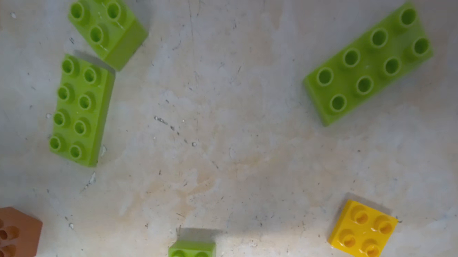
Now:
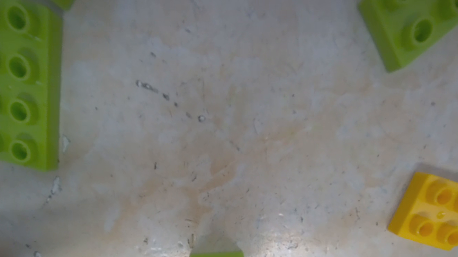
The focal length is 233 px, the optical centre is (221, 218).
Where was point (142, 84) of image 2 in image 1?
[157, 118]
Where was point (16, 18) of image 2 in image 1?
[88, 76]
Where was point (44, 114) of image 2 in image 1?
[93, 131]
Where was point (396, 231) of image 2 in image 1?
[331, 242]
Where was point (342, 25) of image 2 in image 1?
[291, 93]
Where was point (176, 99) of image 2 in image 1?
[178, 130]
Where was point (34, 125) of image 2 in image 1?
[86, 137]
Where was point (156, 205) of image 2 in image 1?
[157, 200]
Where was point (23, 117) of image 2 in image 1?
[81, 131]
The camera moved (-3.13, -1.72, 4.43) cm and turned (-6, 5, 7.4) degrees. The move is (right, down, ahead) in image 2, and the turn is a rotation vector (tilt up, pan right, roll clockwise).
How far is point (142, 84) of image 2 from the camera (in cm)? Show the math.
Match in image 1: (157, 118)
Lens distortion: small, but non-square pixels can throw off triangulation
Depth by eye ≈ 11.0 cm
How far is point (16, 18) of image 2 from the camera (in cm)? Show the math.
Match in image 1: (88, 76)
Lens distortion: small, but non-square pixels can throw off triangulation
Depth by eye ≈ 9.5 cm
